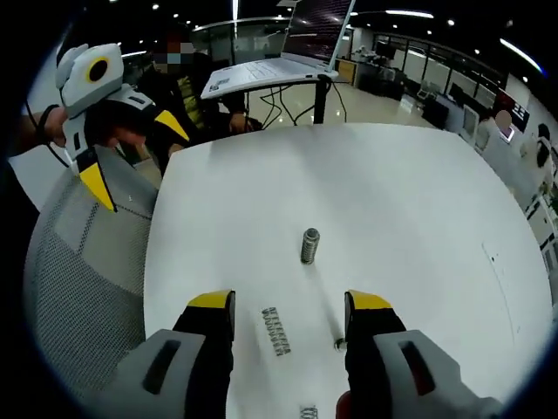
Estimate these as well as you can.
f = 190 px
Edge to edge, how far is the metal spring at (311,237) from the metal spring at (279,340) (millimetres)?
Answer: Around 62 mm.
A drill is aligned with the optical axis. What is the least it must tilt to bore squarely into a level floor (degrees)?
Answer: Around 39°.
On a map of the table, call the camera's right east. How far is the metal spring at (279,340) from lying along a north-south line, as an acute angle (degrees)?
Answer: Around 15°.
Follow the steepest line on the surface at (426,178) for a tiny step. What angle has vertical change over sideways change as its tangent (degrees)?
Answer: Around 0°.
